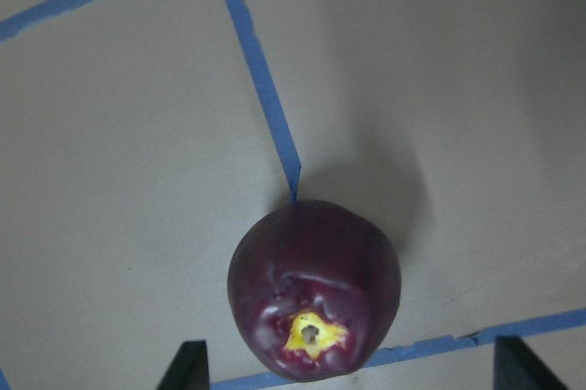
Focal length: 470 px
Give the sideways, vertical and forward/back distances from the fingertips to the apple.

Left by 11 mm, up by 16 mm and forward by 33 mm

